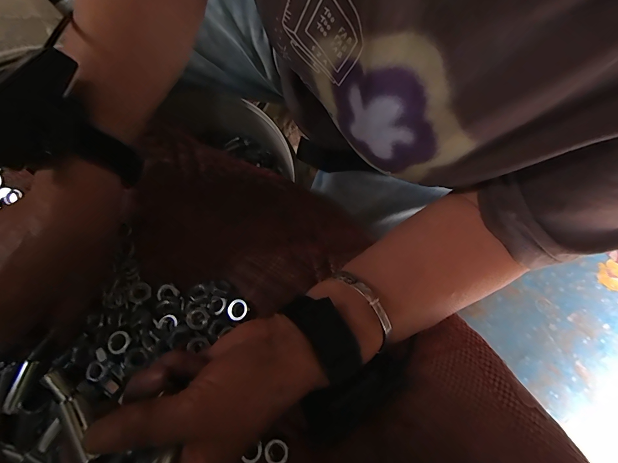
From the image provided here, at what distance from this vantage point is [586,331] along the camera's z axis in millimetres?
719

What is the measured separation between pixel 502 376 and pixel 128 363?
0.259m

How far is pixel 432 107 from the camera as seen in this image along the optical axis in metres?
0.210

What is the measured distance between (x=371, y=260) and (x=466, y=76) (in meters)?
0.133

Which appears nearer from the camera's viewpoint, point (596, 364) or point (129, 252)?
point (129, 252)

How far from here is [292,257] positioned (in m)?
0.273

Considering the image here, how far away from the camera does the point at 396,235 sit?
0.260m

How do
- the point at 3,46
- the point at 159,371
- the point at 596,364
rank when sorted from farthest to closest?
the point at 596,364, the point at 3,46, the point at 159,371

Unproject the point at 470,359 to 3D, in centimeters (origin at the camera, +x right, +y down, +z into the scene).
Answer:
(11.7, 9.3, 23.3)

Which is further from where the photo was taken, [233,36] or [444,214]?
[233,36]

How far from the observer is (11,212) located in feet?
0.675

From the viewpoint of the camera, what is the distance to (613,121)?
5.99 inches

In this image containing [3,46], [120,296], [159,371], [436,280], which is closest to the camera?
[159,371]

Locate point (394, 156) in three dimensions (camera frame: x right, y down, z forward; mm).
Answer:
(67, -59, 253)

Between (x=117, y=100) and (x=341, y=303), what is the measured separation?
205mm

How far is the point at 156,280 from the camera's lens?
251 millimetres

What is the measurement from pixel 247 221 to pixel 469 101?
189mm

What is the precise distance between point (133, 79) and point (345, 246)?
8.32 inches

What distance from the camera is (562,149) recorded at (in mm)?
174

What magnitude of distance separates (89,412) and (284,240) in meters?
0.182

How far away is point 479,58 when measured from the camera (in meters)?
0.174

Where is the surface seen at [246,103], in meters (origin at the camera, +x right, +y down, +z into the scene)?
(-0.092, -0.187, 0.468)

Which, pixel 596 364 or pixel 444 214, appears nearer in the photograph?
pixel 444 214
